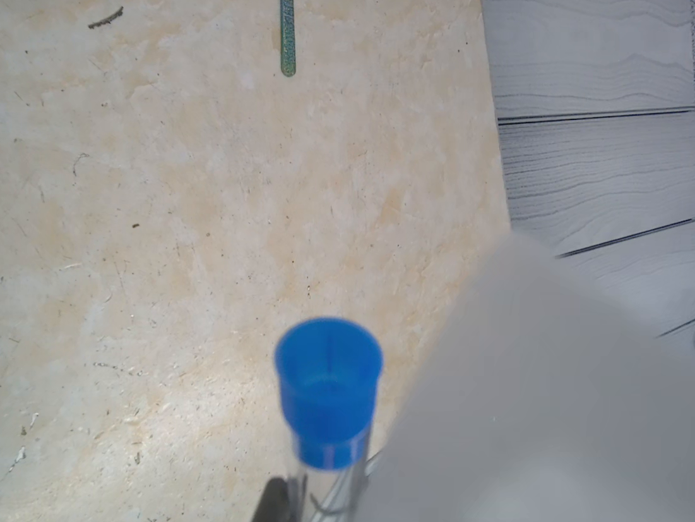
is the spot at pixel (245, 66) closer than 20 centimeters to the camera No.
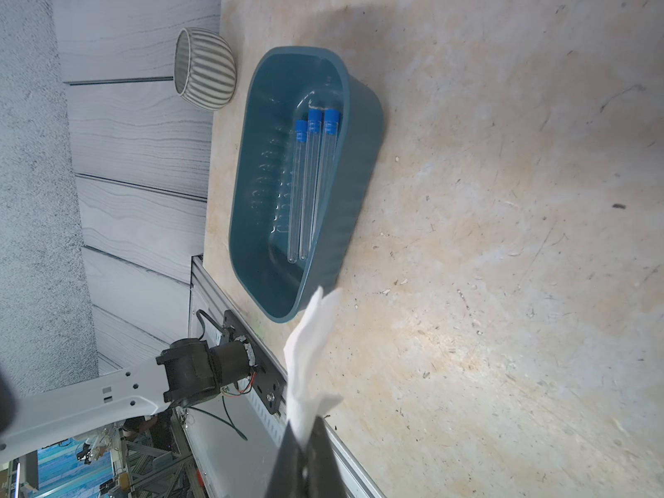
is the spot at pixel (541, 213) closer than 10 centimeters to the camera No.
